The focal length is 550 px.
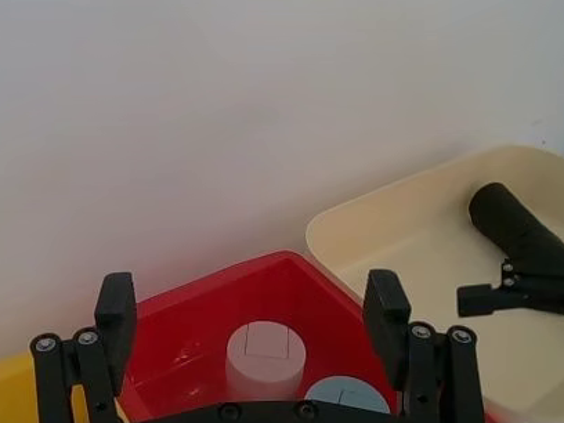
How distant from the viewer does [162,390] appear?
40.3cm

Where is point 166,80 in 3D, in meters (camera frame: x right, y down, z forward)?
(-0.080, -0.090, 0.379)

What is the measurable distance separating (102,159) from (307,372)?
0.223m

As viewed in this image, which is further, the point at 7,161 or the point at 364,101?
the point at 364,101

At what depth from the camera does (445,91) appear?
584 millimetres

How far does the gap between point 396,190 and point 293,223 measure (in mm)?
104

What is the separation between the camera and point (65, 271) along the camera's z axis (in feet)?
1.313

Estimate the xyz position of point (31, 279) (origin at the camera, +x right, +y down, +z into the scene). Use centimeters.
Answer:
(-18.3, 5.0, 38.5)

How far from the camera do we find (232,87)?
417mm

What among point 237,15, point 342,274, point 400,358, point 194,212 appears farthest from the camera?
point 342,274

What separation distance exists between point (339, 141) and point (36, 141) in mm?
276

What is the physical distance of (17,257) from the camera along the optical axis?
370mm

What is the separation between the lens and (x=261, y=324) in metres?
0.356

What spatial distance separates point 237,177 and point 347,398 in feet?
0.714

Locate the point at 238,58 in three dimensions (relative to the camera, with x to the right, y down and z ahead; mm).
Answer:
(-33, -112, 407)

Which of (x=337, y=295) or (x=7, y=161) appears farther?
(x=337, y=295)

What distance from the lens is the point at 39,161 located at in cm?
34.8

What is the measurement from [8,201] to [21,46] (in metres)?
0.100

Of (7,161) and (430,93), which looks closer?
(7,161)

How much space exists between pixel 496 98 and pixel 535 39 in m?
0.074

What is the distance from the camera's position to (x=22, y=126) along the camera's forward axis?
1.088 feet

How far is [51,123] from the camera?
34.2 cm

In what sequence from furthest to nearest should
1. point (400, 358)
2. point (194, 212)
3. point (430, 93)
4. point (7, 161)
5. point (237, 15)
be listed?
point (430, 93) > point (194, 212) > point (237, 15) > point (7, 161) > point (400, 358)
